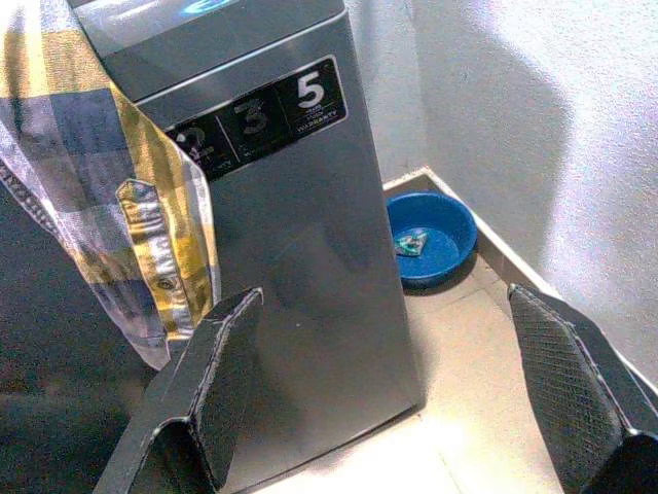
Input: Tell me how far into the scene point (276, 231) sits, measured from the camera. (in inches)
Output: 14 inches
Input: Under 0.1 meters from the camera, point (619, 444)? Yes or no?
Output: Yes
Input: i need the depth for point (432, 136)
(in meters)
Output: 0.94 meters
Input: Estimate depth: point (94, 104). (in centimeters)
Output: 22 centimeters
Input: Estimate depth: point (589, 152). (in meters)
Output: 0.54 meters
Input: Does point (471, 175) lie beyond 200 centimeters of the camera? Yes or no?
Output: No
